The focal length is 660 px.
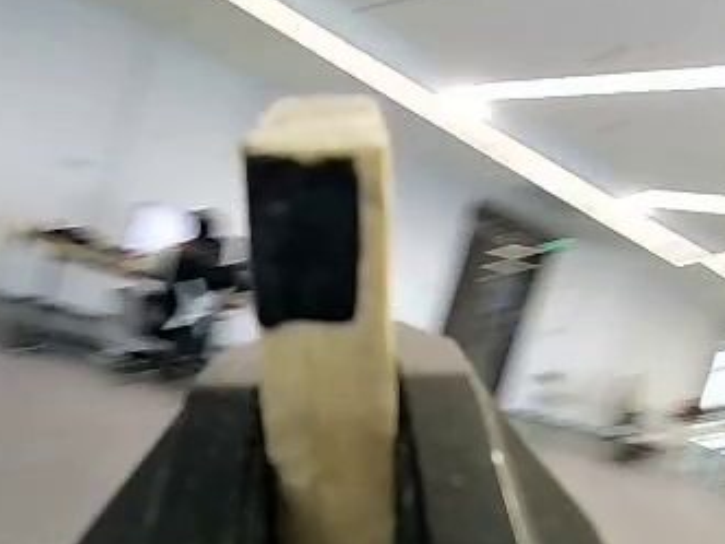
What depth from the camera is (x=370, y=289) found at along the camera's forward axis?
0.06 m

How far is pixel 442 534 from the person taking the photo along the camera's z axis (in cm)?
5.7

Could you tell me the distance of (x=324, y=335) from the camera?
0.07 meters

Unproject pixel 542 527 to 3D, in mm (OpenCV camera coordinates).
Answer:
(16, 23, 59)

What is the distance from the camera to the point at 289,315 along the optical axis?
0.06m

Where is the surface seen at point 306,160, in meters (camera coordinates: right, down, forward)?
(-0.005, -0.010, 0.061)

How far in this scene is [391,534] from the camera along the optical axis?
70mm

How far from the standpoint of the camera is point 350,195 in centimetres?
6.2

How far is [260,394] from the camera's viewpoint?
2.65 inches

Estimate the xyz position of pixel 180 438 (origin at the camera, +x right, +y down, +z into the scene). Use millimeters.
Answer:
(-19, 18, 67)

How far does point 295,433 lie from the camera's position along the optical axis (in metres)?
0.07

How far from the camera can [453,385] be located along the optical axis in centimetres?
7.5
